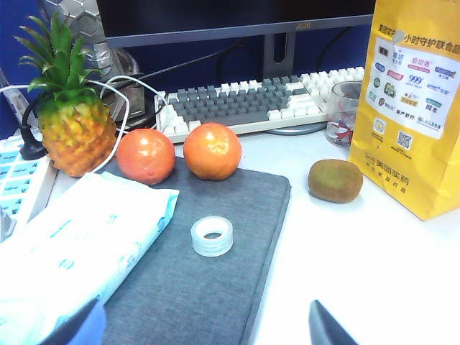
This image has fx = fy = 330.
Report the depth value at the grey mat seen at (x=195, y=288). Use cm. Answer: 32.6 cm
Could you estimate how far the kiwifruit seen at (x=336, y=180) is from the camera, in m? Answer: 0.427 m
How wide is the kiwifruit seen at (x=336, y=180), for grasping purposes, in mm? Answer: 70 mm
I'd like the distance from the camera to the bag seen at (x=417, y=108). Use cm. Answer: 37.3 cm
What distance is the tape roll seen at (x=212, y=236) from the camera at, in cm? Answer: 37.5 cm
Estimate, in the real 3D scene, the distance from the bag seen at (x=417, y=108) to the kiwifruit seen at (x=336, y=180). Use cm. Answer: 12.5 cm
